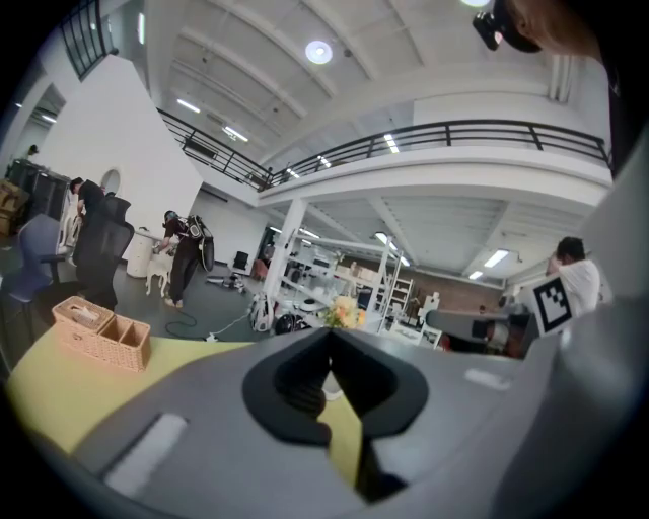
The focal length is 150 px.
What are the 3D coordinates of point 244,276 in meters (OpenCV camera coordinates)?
(-3.166, 0.815, 5.479)

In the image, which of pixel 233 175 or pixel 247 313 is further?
pixel 233 175

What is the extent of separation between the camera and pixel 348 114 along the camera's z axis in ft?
10.40

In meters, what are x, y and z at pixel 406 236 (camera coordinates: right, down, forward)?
(2.269, -0.531, 4.090)

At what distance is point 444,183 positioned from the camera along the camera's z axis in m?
1.36

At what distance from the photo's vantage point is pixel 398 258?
7.096ft

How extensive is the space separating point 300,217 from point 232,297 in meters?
2.17

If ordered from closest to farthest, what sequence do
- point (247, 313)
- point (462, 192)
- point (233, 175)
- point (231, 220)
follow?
point (462, 192) < point (247, 313) < point (233, 175) < point (231, 220)

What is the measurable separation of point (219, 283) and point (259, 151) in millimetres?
6357

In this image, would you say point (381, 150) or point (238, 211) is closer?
point (381, 150)

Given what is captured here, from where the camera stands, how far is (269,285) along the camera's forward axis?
113.85 inches

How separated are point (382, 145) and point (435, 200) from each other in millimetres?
1382

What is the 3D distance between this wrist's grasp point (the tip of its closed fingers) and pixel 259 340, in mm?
2168

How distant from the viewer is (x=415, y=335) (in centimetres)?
239.0

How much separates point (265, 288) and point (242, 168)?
390.4 centimetres

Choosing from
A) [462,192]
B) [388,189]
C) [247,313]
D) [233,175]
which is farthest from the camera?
[233,175]

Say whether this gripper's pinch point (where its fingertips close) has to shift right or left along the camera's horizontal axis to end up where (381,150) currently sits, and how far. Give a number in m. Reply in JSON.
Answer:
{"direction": "right", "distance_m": 0.985}

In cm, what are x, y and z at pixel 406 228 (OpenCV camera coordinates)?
(199.0, -67.0, 357.2)

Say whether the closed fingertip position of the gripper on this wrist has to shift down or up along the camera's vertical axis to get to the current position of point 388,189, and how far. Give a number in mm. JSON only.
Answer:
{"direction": "up", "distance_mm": 933}

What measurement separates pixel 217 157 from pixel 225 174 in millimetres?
657

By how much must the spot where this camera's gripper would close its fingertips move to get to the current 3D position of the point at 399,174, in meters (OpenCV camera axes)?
(0.920, -1.091, 1.627)

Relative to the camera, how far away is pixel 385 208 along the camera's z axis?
2775 millimetres

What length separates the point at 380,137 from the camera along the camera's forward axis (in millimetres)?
2338

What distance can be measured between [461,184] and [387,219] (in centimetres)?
176.5

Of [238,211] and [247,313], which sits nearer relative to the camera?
[247,313]

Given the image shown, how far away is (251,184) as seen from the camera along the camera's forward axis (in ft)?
15.04

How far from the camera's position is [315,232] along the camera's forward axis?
5.76 meters
